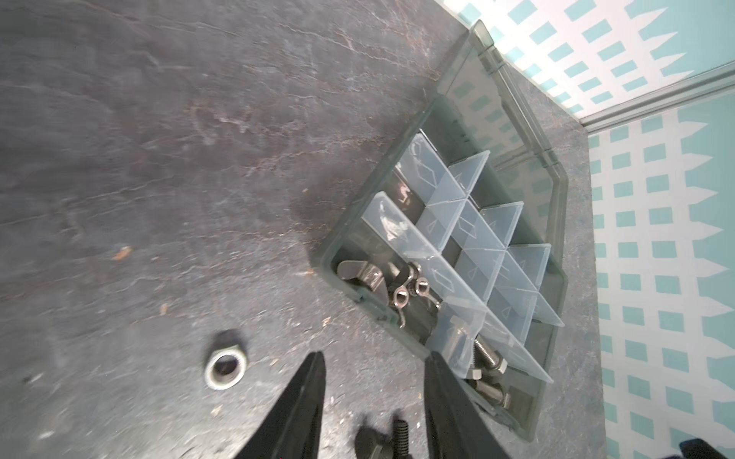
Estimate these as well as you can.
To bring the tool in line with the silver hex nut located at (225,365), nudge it left.
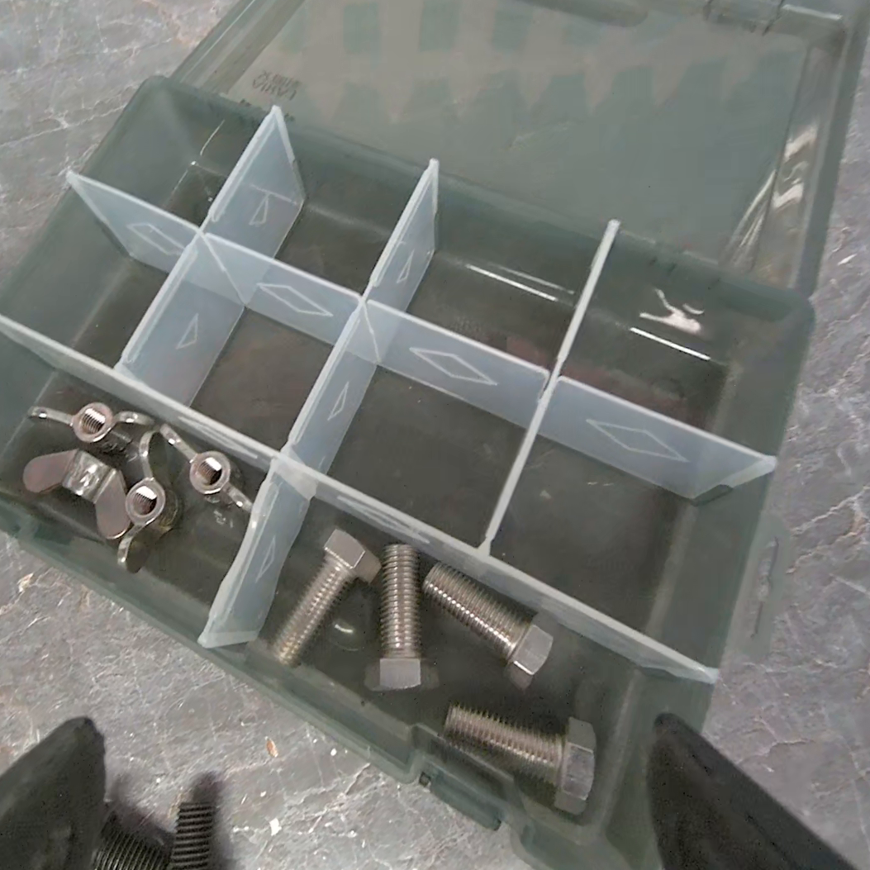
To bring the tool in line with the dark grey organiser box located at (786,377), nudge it right.
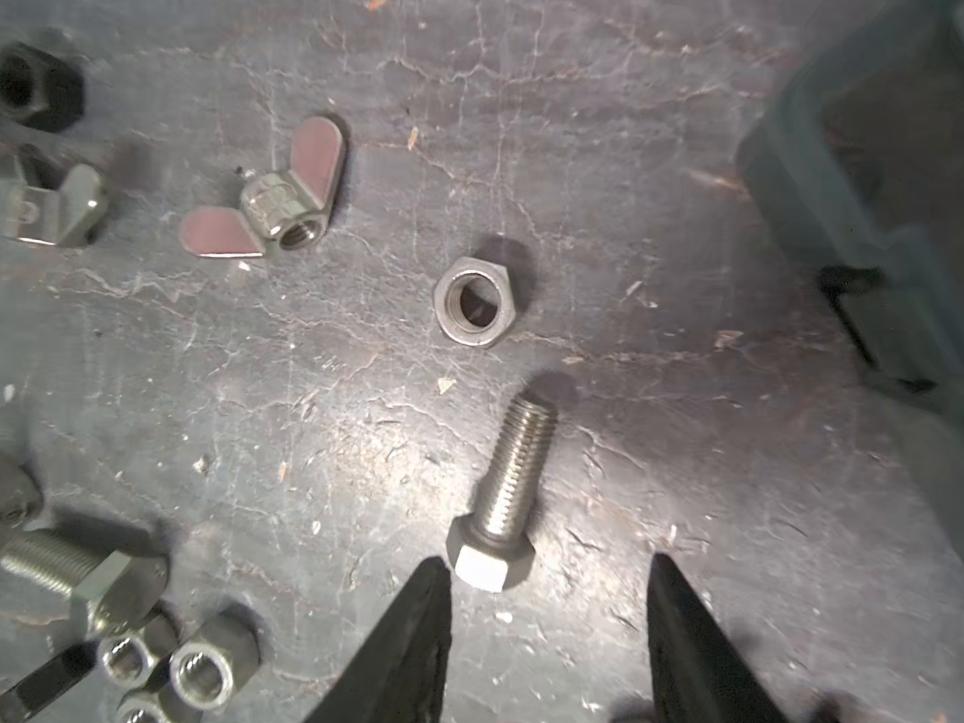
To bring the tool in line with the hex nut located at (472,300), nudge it left.
